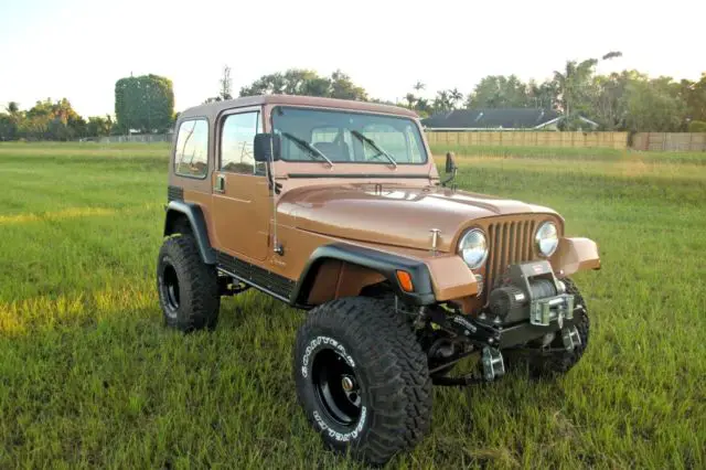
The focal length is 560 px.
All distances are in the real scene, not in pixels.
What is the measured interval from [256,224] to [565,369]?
2.31 metres

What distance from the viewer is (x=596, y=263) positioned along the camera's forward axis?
3.46 meters

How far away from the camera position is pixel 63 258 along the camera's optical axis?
24.2 feet

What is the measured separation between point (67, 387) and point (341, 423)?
6.15ft

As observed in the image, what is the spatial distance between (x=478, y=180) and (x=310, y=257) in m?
15.5

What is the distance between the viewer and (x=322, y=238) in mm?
3271

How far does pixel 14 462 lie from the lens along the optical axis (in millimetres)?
2850

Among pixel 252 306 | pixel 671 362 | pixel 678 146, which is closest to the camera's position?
pixel 671 362

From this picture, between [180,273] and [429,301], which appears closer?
[429,301]

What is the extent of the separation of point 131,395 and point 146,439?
1.98 feet

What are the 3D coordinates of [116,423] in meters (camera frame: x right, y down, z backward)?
(-1.37, 1.09, -3.23)

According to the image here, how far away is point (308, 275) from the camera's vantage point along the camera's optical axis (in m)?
3.14

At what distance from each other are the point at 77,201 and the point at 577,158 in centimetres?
1798

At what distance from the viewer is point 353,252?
287 cm

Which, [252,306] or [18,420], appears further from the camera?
[252,306]

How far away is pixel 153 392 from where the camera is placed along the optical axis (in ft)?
11.8

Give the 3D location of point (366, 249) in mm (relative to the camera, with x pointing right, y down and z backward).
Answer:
(71, 77, -2889)

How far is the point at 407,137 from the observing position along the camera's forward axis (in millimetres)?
4438

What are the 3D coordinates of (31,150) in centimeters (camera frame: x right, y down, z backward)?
(-2376, -623, -4122)

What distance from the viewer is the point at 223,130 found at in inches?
175

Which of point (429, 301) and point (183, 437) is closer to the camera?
point (429, 301)

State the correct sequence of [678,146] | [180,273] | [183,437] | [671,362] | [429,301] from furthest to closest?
[678,146] > [180,273] > [671,362] > [183,437] > [429,301]

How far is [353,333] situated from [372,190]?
47.2 inches
